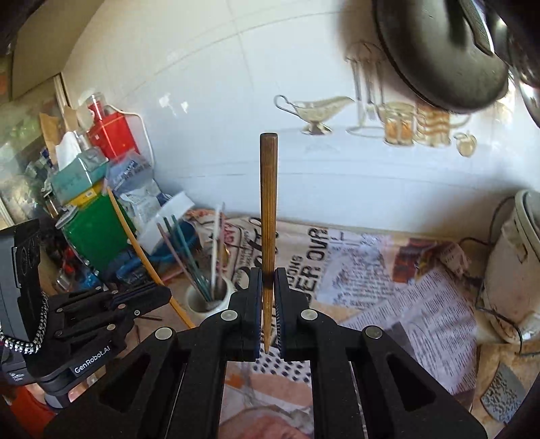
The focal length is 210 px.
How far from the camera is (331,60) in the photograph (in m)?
0.230

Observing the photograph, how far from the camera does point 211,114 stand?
37.4cm

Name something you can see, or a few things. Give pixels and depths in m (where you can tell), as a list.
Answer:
- dark pan [439, 51]
- newspaper [398, 277]: 0.345 m

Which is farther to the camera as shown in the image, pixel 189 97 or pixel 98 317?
pixel 189 97

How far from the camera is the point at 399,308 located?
0.981ft

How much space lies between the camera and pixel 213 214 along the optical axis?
54.5 centimetres

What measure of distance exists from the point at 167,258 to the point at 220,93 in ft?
1.298

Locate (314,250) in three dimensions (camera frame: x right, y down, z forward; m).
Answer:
(0.114, 0.062, 0.459)

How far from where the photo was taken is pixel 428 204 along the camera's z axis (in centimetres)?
31.0

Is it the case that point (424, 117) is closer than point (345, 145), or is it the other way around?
point (424, 117)

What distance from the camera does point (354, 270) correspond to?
39.1 centimetres

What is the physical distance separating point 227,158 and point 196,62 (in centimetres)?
22.3

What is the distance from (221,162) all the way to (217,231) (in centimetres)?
18.5

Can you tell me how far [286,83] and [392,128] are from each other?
186mm

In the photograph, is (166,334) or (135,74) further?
(135,74)

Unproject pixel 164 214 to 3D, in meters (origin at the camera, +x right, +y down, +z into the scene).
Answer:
(-0.220, -0.020, 0.427)

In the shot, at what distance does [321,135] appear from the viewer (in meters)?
0.325

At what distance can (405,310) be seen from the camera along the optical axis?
0.957 feet
